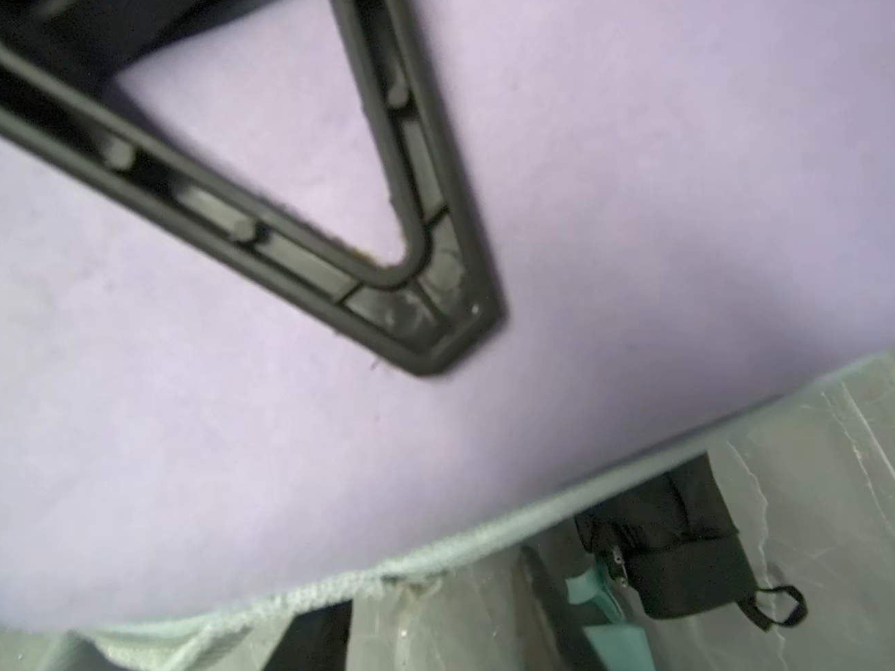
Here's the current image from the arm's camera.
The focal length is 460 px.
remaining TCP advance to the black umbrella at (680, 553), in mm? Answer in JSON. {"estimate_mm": 70}
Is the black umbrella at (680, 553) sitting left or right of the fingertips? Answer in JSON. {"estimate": "right"}
